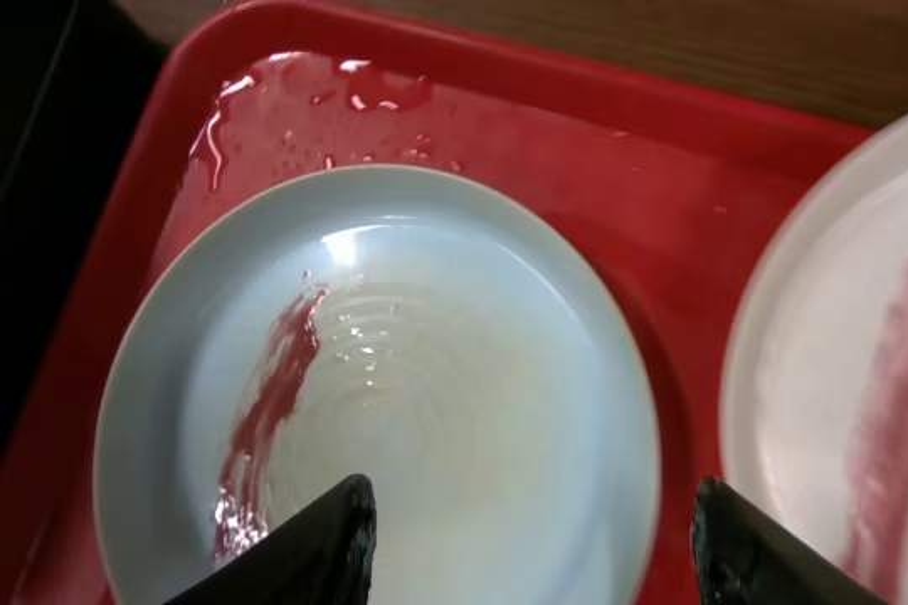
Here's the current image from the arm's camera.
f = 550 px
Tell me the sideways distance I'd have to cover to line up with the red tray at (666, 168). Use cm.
right: 4.5 centimetres
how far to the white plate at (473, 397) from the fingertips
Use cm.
9.0 centimetres
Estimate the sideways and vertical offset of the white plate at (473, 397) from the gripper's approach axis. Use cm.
left: 2.0 centimetres, down: 3.4 centimetres
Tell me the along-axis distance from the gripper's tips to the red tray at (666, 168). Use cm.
11.6 centimetres
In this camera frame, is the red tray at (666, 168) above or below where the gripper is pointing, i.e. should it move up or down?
up
